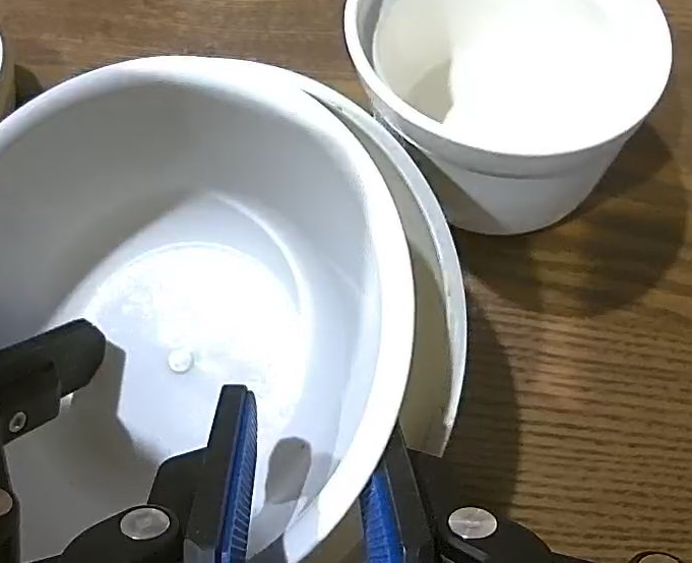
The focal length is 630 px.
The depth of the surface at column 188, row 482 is 89 millimeters.
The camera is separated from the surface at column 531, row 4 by 168 millimeters.
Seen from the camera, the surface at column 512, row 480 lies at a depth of 164 millimeters.
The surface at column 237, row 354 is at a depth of 149 millimeters.
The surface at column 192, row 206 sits 154 millimeters from the camera.
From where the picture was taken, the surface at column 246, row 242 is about 153 millimeters away.
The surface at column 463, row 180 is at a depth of 151 millimeters.
